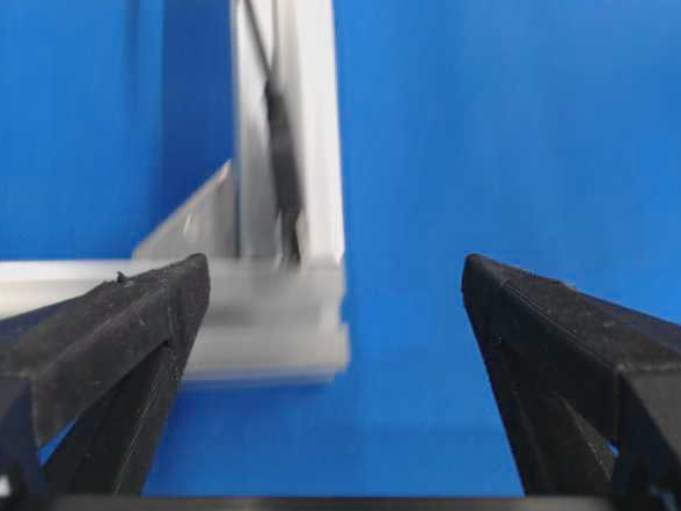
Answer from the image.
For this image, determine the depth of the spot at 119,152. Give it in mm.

Around 231 mm

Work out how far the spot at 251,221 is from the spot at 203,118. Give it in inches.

Around 2.1 in

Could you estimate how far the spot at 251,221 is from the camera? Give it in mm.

Around 206 mm

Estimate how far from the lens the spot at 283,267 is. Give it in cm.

Around 20.3 cm

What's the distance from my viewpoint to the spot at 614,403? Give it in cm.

Around 8.2 cm

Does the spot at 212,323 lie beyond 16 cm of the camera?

Yes

